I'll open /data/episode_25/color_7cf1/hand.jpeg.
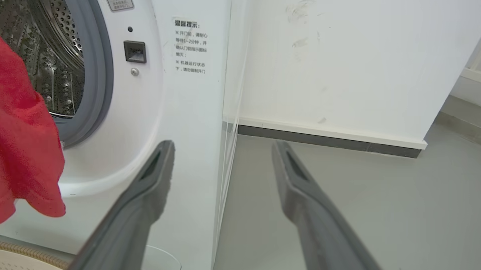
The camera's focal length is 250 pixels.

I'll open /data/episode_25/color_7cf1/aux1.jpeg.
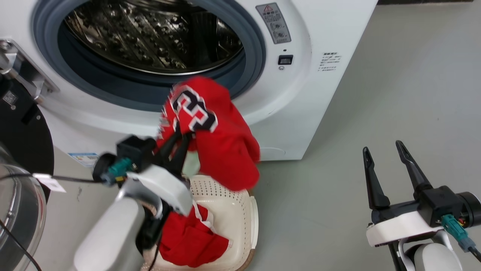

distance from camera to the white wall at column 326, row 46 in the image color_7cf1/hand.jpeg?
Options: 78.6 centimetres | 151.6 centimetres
78.6 centimetres
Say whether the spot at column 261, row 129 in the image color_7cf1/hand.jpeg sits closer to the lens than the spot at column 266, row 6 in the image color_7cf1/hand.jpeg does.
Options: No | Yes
No
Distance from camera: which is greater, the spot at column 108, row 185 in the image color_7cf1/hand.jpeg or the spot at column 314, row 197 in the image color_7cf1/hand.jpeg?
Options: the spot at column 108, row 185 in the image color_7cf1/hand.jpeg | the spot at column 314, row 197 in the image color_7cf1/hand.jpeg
the spot at column 108, row 185 in the image color_7cf1/hand.jpeg
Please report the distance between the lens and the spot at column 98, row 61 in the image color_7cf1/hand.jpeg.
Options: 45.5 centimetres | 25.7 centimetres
25.7 centimetres
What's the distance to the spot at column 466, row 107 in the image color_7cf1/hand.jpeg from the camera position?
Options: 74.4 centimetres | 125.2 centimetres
125.2 centimetres
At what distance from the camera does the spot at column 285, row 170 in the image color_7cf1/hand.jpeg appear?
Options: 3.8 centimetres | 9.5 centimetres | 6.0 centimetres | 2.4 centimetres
9.5 centimetres
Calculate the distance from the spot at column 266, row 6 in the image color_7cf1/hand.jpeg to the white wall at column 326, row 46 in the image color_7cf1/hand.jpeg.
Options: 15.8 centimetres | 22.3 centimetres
22.3 centimetres
